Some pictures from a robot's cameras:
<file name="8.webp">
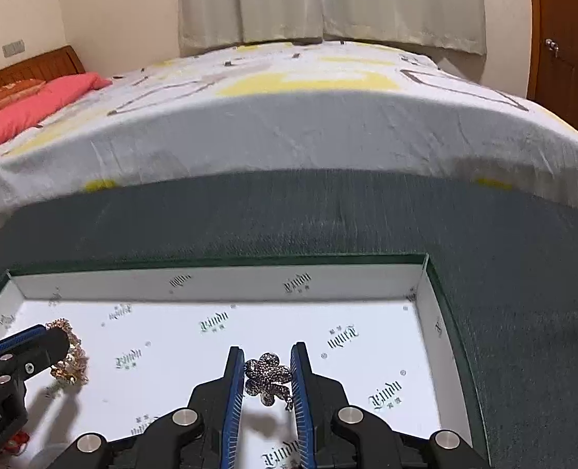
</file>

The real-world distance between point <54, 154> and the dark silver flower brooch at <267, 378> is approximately 55.7 cm.
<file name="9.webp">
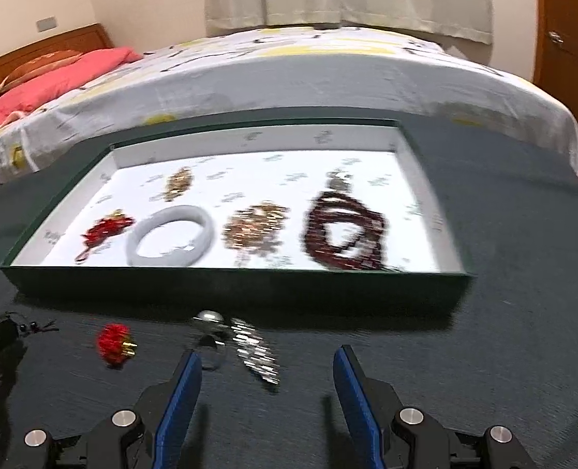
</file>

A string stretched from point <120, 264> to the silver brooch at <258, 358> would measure 13.5 cm.
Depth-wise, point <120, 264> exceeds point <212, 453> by 9.9 cm.
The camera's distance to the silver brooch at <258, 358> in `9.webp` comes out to 14.0 cm.
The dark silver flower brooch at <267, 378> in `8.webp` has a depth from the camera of 11.3 cm.
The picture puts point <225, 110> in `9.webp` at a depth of 54.3 cm.
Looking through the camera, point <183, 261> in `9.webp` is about 20.0 cm away.
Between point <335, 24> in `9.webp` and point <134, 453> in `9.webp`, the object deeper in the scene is point <335, 24> in `9.webp`.
